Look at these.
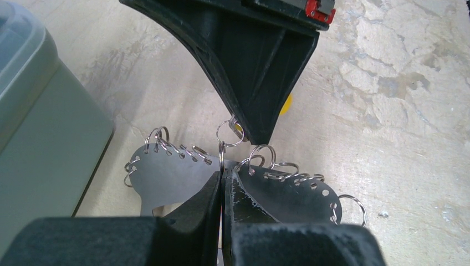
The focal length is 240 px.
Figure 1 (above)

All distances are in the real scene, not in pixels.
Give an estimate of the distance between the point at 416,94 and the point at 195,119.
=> Somewhere around 8.3 in.
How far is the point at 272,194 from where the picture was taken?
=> That's 6.1 in.
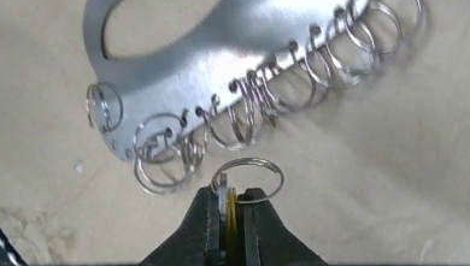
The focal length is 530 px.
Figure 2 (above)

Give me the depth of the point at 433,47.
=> Depth: 6.0 in.
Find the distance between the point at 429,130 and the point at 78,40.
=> 6.5 in or so.
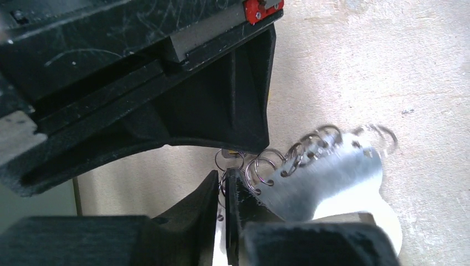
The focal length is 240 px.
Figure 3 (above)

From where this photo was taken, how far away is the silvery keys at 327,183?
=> 5.8 in from the camera.
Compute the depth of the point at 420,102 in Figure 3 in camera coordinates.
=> Around 5.8 in.
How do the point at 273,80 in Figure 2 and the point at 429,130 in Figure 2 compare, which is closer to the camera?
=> The point at 429,130 in Figure 2 sits closer.
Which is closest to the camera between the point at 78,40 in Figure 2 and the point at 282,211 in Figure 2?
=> Looks like the point at 282,211 in Figure 2.
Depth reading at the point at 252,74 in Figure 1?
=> 5.4 in.
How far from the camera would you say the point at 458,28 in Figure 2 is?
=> Estimated at 5.8 in.
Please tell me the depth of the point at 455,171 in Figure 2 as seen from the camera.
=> It's roughly 6.2 in from the lens.
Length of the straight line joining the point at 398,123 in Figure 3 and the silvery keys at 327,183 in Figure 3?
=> roughly 2.3 in
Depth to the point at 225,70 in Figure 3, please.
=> The point at 225,70 in Figure 3 sits about 3.8 in away.
